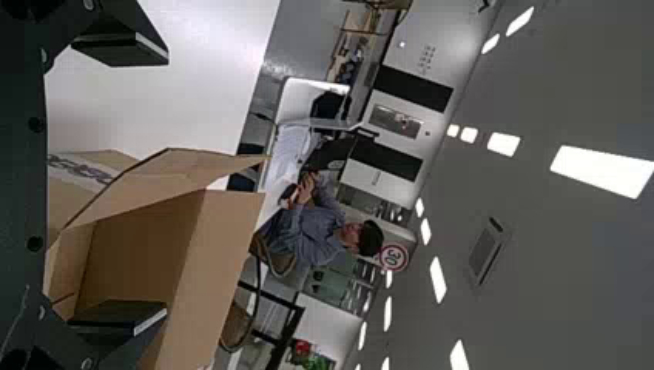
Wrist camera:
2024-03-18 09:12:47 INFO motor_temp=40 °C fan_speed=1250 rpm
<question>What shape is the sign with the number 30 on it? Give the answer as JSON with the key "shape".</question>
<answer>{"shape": "circle"}</answer>
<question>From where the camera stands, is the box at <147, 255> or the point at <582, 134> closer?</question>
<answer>The box at <147, 255>.</answer>
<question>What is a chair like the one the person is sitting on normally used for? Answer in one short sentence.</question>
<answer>A chair is normally used for sitting on.</answer>
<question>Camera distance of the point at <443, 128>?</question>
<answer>8.07 m.</answer>
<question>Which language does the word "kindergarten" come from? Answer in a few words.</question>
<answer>It comes from German.</answer>
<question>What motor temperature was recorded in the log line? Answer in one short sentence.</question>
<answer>The recorded motor temperature was 40 °C.</answer>
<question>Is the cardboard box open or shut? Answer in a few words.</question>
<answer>It is open.</answer>
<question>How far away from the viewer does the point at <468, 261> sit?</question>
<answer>4.49 m.</answer>
